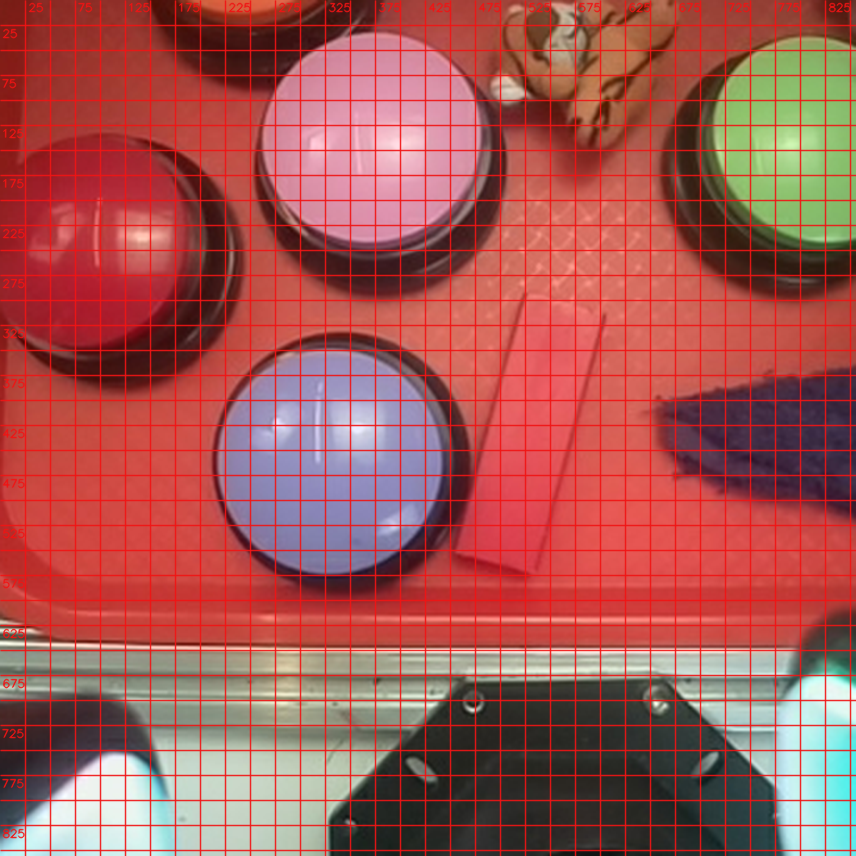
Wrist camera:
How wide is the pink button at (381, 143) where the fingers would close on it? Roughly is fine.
Around 77 millimetres.

